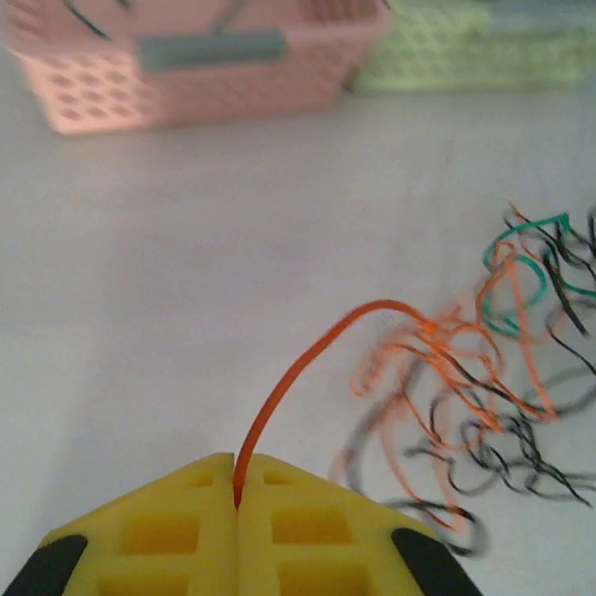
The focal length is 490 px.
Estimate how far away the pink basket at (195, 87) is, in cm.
28.3
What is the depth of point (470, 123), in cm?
36.1
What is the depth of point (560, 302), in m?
0.325
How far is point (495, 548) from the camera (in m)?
0.274
